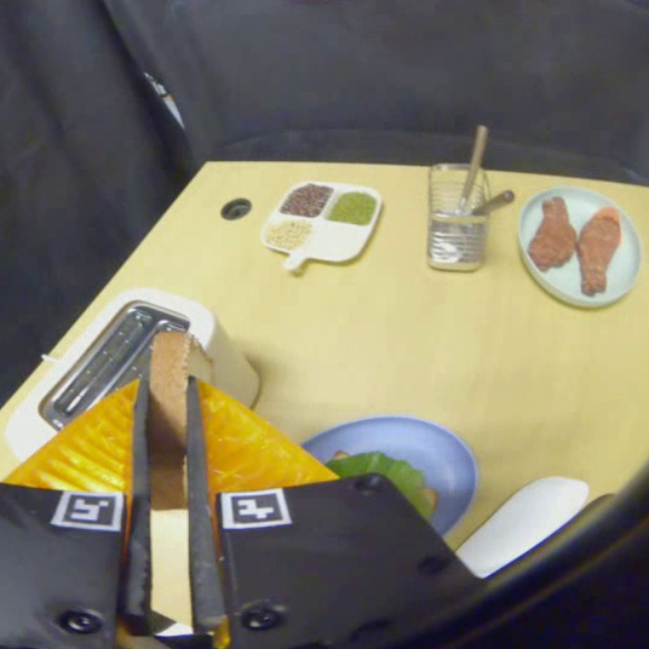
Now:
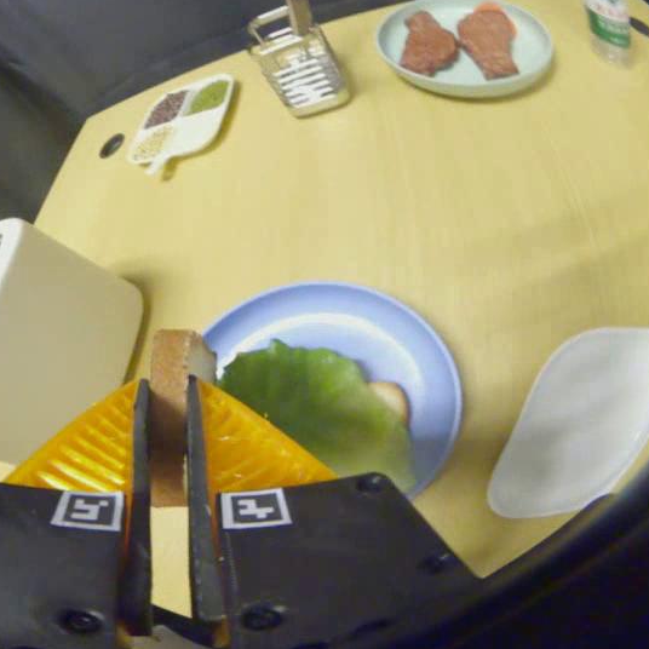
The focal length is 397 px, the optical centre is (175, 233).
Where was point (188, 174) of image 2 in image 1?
[318, 279]
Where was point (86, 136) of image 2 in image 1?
[205, 182]
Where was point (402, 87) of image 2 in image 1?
[520, 270]
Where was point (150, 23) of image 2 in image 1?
[313, 98]
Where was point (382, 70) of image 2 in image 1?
[511, 248]
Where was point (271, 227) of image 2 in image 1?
[385, 360]
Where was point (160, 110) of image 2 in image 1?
[299, 198]
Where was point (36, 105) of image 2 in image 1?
[157, 126]
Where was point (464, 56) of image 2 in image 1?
[574, 259]
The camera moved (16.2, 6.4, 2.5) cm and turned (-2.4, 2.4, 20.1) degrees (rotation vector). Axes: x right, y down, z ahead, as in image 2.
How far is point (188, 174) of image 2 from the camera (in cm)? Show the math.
Match in image 1: (318, 279)
Lens distortion: too large to triangulate
Depth ~ 48.5 cm
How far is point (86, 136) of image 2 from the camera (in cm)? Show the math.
Match in image 1: (205, 182)
Lens distortion: too large to triangulate
Depth ~ 79.1 cm
